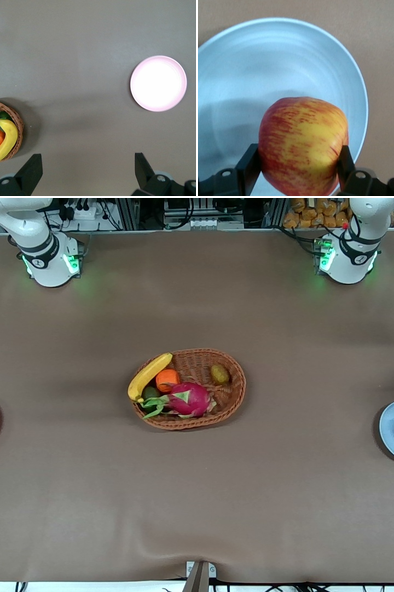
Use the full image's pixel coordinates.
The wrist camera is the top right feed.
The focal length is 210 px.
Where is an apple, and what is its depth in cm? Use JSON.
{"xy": [302, 147], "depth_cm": 12.7}
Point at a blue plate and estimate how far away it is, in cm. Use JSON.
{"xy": [246, 76], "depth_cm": 19.4}
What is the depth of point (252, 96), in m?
0.199
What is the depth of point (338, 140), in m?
0.136
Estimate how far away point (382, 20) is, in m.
0.270
